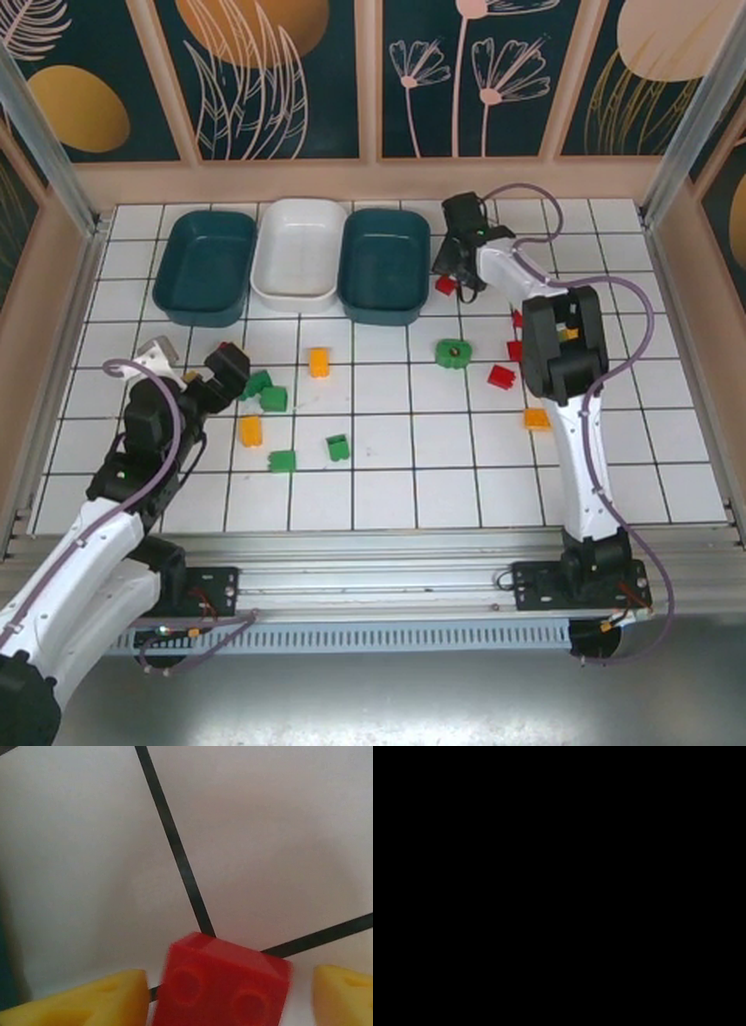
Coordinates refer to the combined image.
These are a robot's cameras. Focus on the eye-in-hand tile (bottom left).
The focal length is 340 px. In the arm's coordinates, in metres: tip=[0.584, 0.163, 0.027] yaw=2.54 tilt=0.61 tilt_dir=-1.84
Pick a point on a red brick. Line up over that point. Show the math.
Red brick: at (217, 1007)
Spot straight below the gripper: (229, 986)
Gap right in the image ~ 0.001 m
Gap up in the image ~ -0.002 m
Image right, in the arm's axes = (cos(yaw), sin(yaw)) = (cos(2.54), sin(2.54)) = (-0.824, 0.566)
Image up, in the arm's axes = (-sin(yaw), cos(yaw)) = (-0.566, -0.824)
Move = gap right * image right + gap up * image up = 0.001 * (-0.824, 0.566) + (-0.002) * (-0.566, -0.824) = (0.000, 0.002) m
Goal = tip + move = (0.584, 0.163) + (0.000, 0.002) = (0.584, 0.165) m
Length of the move = sqrt(0.000**2 + 0.002**2) = 0.002 m
Lined up before the move (within 0.02 m)? 0.002 < 0.02, so yes
